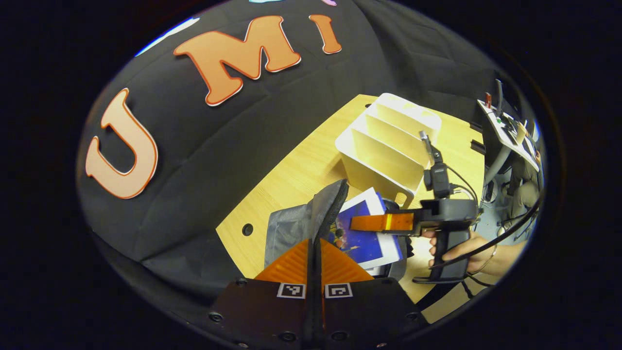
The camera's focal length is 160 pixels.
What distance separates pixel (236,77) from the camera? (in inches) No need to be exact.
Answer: 12 inches
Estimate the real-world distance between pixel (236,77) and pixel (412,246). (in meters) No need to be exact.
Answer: 0.71 meters
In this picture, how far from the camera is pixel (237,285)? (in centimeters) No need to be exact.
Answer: 6 centimeters
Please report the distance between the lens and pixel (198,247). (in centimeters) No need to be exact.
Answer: 51 centimeters
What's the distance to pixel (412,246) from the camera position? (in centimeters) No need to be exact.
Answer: 31 centimeters
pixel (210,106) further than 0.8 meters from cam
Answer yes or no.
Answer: no
